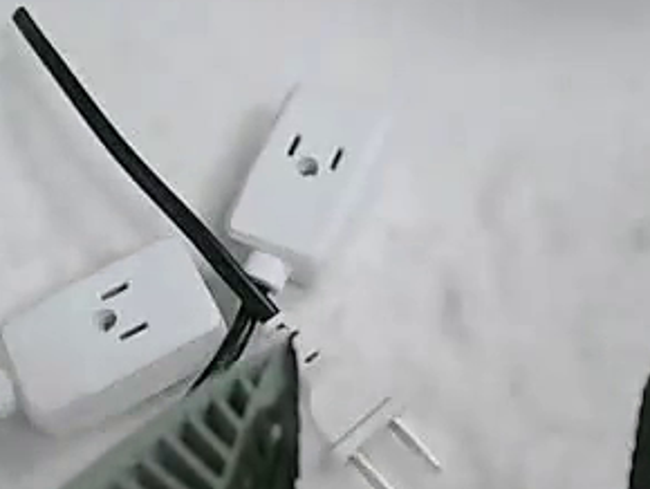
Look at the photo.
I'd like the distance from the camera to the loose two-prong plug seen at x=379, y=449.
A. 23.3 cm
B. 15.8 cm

A.

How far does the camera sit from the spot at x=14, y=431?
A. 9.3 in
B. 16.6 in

A.

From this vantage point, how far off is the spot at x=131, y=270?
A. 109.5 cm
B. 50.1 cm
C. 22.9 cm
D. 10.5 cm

C.

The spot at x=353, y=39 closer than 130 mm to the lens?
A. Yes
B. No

B.

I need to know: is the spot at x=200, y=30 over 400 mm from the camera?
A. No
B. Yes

A.

